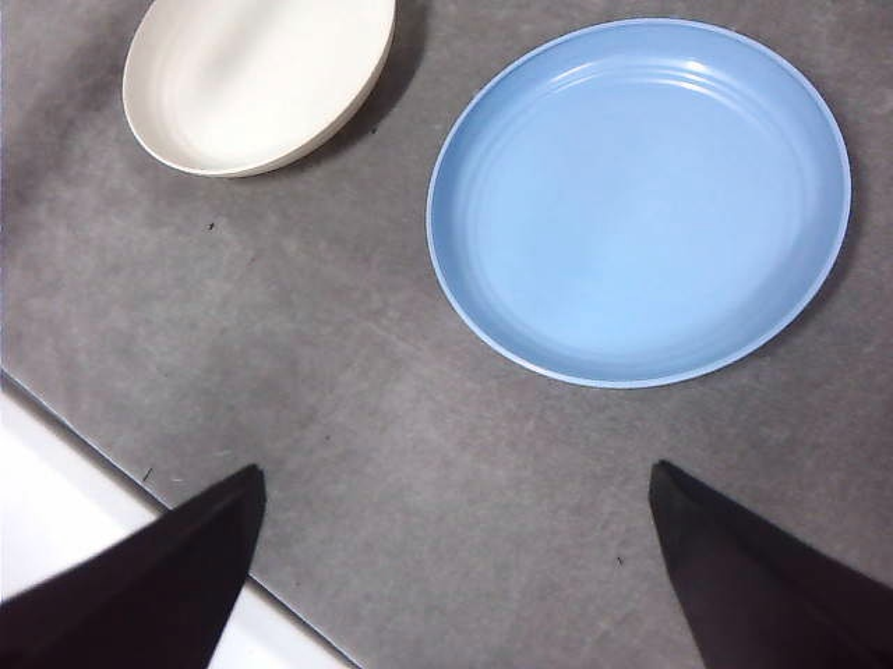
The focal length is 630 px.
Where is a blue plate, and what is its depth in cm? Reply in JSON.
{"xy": [639, 191], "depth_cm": 32.8}
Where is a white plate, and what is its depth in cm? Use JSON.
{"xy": [240, 84], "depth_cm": 43.1}
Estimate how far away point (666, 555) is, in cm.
11.4
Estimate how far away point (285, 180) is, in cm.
40.3
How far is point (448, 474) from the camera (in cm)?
31.8
